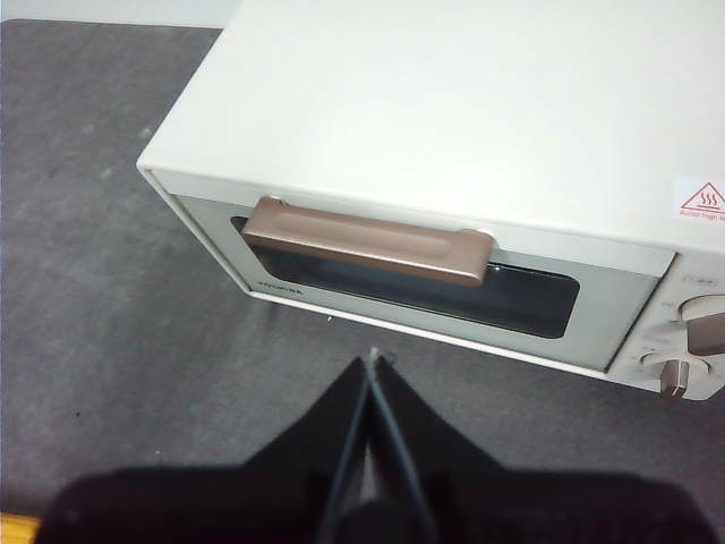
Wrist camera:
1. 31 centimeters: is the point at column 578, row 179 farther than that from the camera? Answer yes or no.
no
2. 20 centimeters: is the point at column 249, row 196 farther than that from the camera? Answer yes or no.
yes
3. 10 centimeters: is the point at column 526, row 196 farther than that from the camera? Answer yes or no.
yes
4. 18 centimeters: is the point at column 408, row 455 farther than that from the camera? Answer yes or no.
no
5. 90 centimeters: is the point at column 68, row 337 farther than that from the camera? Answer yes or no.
no
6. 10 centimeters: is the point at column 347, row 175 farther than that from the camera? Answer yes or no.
yes
